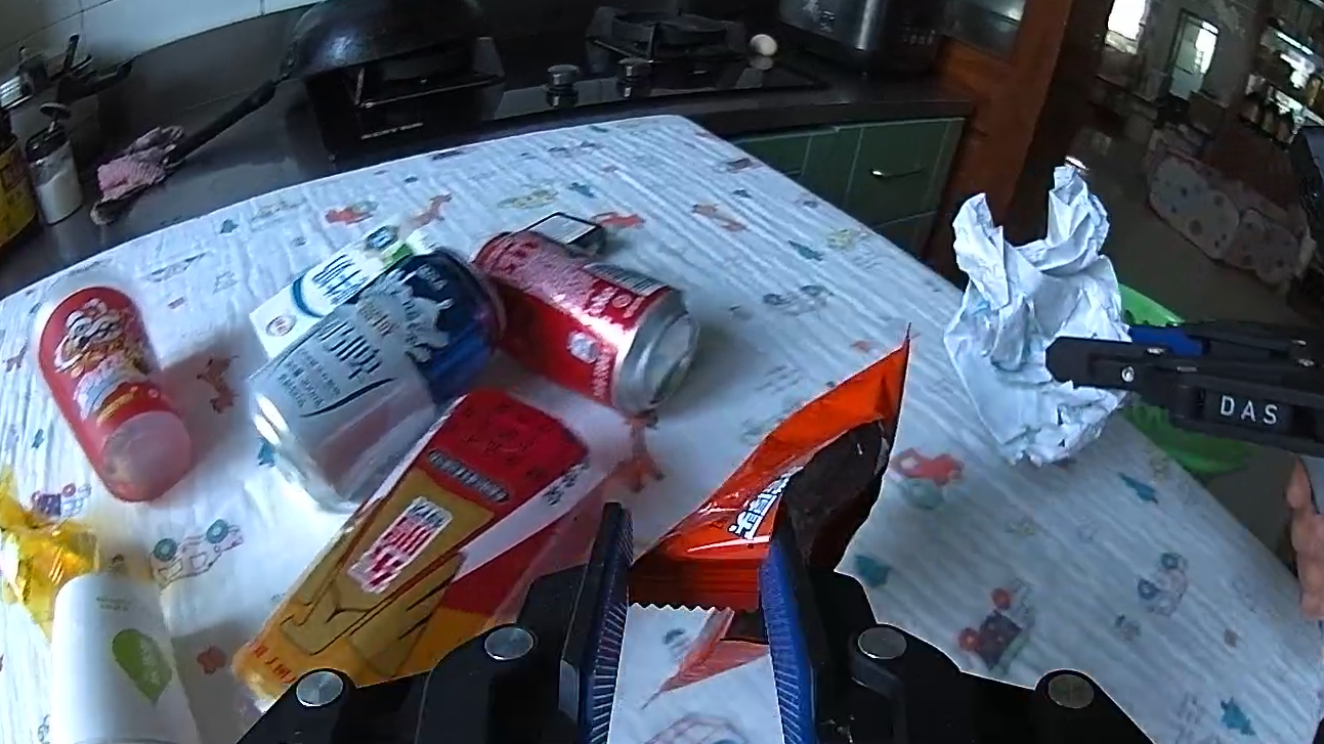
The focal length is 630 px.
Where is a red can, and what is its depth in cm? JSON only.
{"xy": [590, 322], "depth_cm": 27.5}
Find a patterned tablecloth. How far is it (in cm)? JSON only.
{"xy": [999, 573], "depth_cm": 25.8}
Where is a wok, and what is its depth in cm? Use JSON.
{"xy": [385, 31], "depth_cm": 64.1}
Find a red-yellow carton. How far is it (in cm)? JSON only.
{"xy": [416, 553], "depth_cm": 16.8}
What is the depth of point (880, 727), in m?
0.06
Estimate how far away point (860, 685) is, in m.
0.07
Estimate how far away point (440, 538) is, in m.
0.17
